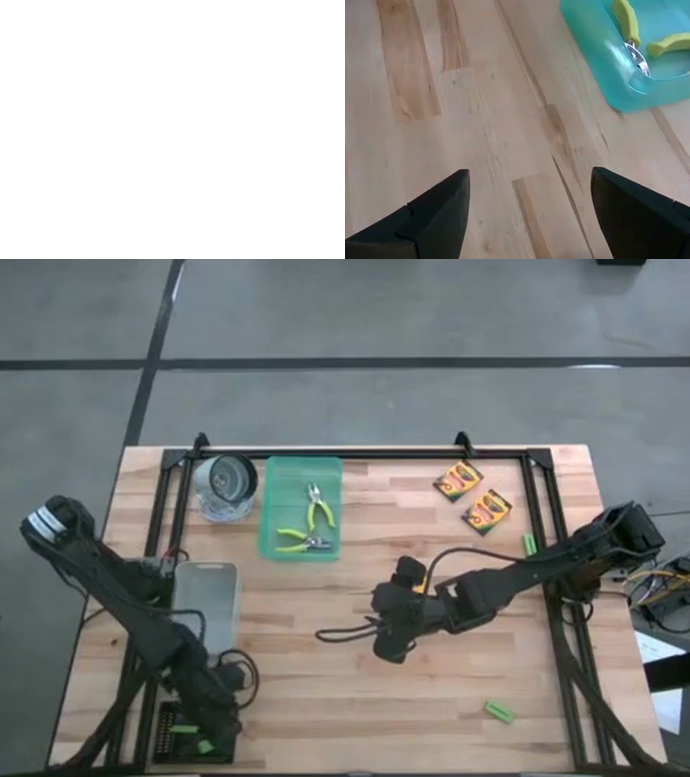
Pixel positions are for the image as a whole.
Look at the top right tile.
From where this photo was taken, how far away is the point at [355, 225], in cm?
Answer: 20.9 cm
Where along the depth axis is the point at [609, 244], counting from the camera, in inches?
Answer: 4.0 in
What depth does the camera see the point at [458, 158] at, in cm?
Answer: 24.4 cm
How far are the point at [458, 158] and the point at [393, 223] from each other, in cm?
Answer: 18.2 cm
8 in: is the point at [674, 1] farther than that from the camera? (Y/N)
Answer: Y
